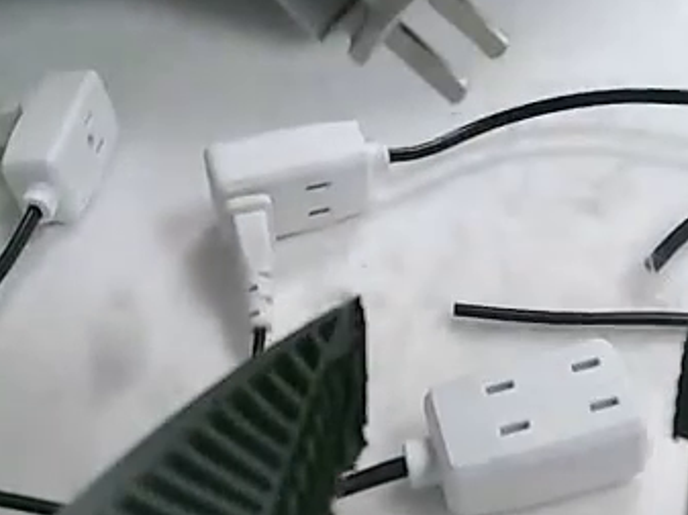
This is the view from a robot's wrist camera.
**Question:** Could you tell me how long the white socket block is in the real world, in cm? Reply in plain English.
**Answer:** Around 5.2 cm, longest side.

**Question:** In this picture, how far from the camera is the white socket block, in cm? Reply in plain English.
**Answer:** About 20.2 cm.

